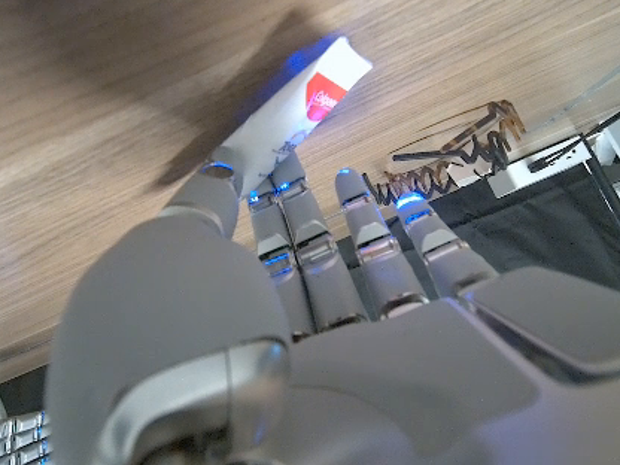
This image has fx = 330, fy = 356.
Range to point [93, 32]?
8.8 centimetres
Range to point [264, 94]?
15.0 centimetres
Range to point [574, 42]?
26.3 centimetres
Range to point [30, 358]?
53.5 centimetres
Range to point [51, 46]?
8.5 centimetres
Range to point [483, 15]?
17.8 centimetres
